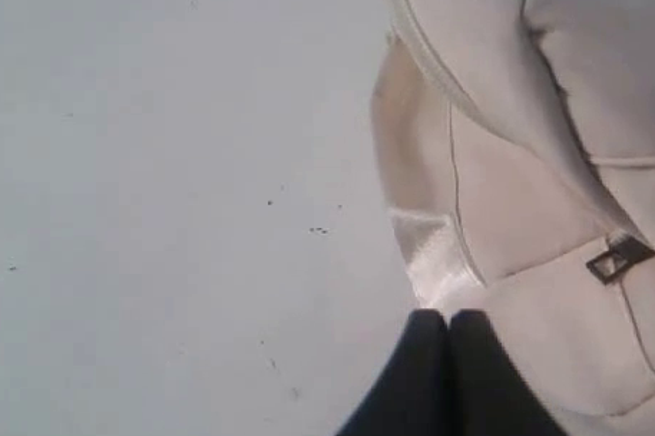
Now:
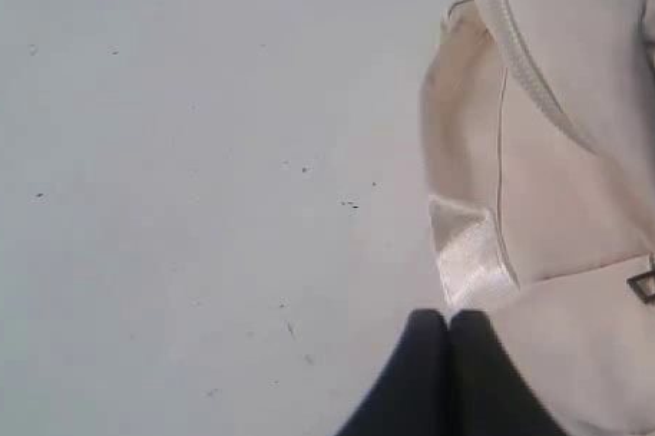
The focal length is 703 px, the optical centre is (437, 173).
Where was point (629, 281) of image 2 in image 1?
[588, 265]
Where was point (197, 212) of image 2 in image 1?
[167, 263]
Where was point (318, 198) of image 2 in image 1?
[285, 230]
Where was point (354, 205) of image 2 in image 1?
[323, 230]
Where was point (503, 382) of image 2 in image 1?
on the gripper
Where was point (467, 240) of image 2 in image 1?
[432, 248]
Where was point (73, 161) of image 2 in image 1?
[40, 231]
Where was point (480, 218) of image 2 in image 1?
[441, 225]
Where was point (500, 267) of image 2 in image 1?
[466, 270]
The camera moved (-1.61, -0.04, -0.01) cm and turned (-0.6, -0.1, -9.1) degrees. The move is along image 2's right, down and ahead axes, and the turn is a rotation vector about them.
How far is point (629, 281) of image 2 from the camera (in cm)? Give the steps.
Same point in image 1: (588, 265)
Lens distortion: small
With the camera's turn undone = (588, 265) rotated by (0.6, 0.1, 9.1) degrees = (573, 280)
Shift in x = 573 - 629 = -56 px
Pixels from centre = 573 - 437 = 136 px
Depth = (focal length * move right - pixels from centre * move ahead) / shift = (703 * (-1.61) - 136 * (-0.01)) / (-56) = (-1131.83 - (-1.36)) / (-56) = -1130.47 / (-56) = 20.2 cm
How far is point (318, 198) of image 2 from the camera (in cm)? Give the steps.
Same point in image 1: (285, 230)
Lens distortion: small
With the camera's turn undone = (285, 230) rotated by (0.6, 0.1, 9.1) degrees = (280, 198)
Shift in x = 280 - 318 = -38 px
Pixels from centre = 280 - 437 = -157 px
Depth = (focal length * move right - pixels from centre * move ahead) / shift = (703 * (-1.61) - (-157) * (-0.01)) / (-38) = (-1131.83 - 1.57) / (-38) = -1133.4 / (-38) = 29.8 cm
